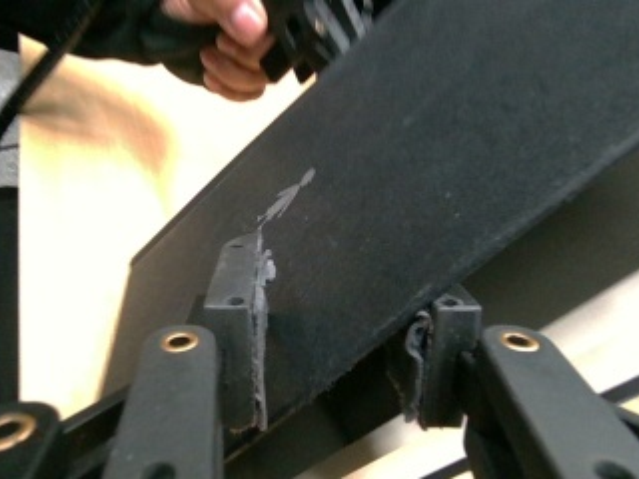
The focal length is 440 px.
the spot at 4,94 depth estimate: 48.9 inches
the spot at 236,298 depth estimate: 3.0 inches
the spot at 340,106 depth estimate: 6.5 inches
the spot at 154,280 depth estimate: 8.1 inches
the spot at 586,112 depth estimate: 3.6 inches
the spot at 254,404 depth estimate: 3.2 inches
